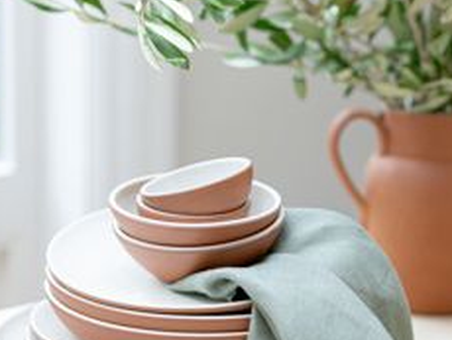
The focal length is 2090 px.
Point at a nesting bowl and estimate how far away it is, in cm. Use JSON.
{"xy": [199, 254], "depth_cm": 172.4}
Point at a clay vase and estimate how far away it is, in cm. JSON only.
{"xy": [425, 203], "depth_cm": 221.6}
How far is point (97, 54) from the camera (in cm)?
270.1
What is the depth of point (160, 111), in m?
2.772
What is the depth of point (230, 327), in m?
1.674
